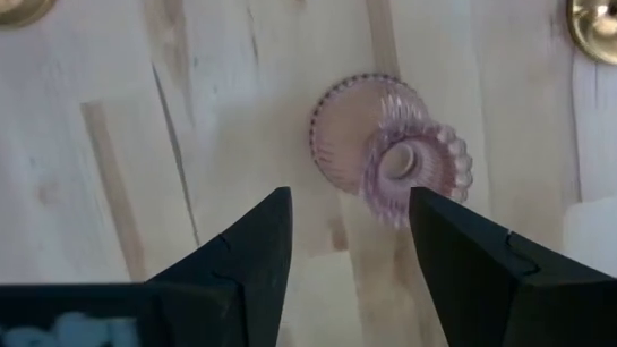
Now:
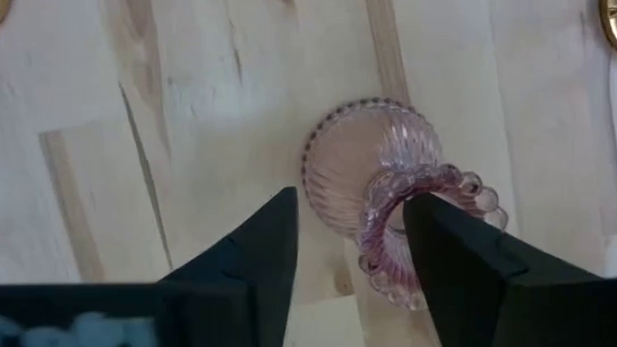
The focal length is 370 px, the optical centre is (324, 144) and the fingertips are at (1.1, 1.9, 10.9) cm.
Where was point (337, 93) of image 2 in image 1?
[340, 70]
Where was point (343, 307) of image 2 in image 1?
[338, 262]
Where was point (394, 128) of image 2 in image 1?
[390, 97]
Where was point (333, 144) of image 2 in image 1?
[339, 110]
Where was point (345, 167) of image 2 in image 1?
[348, 128]
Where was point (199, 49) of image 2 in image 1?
[222, 34]
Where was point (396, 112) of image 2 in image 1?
[393, 85]
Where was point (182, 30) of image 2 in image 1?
[208, 18]
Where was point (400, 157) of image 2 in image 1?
[394, 120]
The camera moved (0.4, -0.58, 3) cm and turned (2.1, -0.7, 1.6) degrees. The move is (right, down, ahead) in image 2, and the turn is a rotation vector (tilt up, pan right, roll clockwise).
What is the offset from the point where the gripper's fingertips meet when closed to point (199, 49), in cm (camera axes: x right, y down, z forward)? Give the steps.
In image 1: (222, 34)
Lens distortion: small
Corrected for the turn = (222, 34) rotated by (-2.1, 0.7, -1.6) degrees = (225, 52)
Shift in x = 225 - 199 = 26 px
Pixels from centre = 225 - 324 = -99 px
Depth = (focal length * move right - pixels from centre * move ahead) / shift = (370 * 0.4 - (-99) * 3) / 26 = (148 - (-297)) / 26 = 445 / 26 = 17.1 cm
Right of the camera = (x - centre x) * depth / focal length = (199 - 324) * 17.1 / 370 = -5.8 cm
Down from the camera = (y - centre y) * depth / focal length = (49 - 144) * 17.1 / 370 = -4.4 cm
Offset = (right, down, depth) - fingertips = (-5.8, -4.4, 17.1) - (1.1, 1.9, 10.9) = (-6.9, -6.3, 6.2) cm
Between the fingers? no
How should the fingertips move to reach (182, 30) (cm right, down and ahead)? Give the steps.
In image 1: (208, 18)
Lens distortion: small
Corrected for the turn = (208, 18) rotated by (-2.1, 0.7, -1.6) degrees = (211, 37)
Shift in x = 211 - 182 = 29 px
Pixels from centre = 211 - 324 = -113 px
Depth = (focal length * move right - pixels from centre * move ahead) / shift = (370 * 0.4 - (-113) * 3) / 29 = (148 - (-339)) / 29 = 487 / 29 = 16.8 cm
Right of the camera = (x - centre x) * depth / focal length = (182 - 324) * 16.8 / 370 = -6.4 cm
Down from the camera = (y - centre y) * depth / focal length = (30 - 144) * 16.8 / 370 = -5.2 cm
Offset = (right, down, depth) - fingertips = (-6.4, -5.2, 16.8) - (1.1, 1.9, 10.9) = (-7.5, -7.1, 5.9) cm
Between the fingers? no
